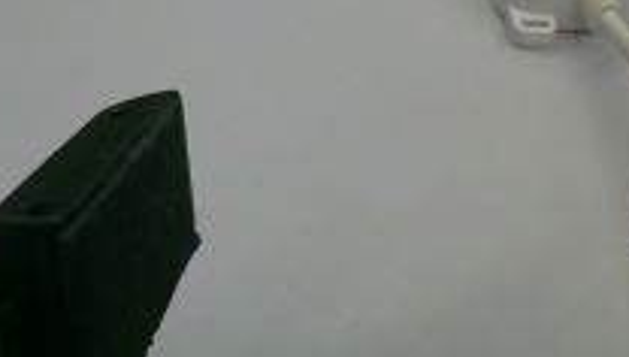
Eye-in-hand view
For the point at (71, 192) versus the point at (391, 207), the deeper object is the point at (391, 207).
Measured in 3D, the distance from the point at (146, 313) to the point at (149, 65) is 7.3 inches.
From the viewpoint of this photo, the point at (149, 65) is 10.3 inches away.
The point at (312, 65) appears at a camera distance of 10.0 inches.
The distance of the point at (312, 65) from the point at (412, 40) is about 1.7 inches.
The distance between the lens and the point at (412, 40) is 10.3 inches.
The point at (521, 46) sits 10.0 inches from the camera.
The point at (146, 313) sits 3.6 inches from the camera.
